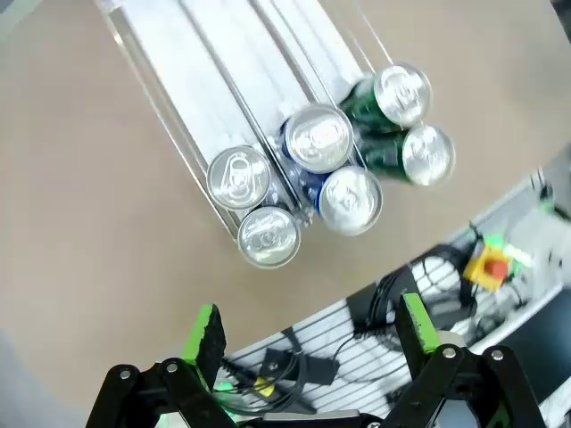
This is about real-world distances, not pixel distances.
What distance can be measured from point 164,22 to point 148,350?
0.446 m

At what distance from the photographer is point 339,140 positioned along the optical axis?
234mm

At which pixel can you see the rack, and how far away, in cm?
[192,67], 33.3 cm

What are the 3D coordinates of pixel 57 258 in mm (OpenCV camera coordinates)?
(-333, 42, 375)

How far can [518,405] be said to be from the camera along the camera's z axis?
73mm

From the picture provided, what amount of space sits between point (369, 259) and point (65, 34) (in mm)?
525

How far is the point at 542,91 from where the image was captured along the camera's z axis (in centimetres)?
37.9

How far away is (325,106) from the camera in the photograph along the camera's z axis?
0.751 feet

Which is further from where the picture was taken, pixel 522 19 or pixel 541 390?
pixel 541 390

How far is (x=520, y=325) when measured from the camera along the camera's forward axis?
571 millimetres

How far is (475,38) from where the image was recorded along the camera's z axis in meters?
0.354

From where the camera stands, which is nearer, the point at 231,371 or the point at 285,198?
the point at 285,198

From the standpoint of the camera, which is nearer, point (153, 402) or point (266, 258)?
point (153, 402)

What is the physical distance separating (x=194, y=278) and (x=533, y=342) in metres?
0.753

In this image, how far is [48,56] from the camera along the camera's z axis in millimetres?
307

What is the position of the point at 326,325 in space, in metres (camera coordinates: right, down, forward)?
(0.067, 0.184, 0.591)

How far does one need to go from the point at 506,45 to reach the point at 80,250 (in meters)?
0.693

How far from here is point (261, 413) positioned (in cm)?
58.3
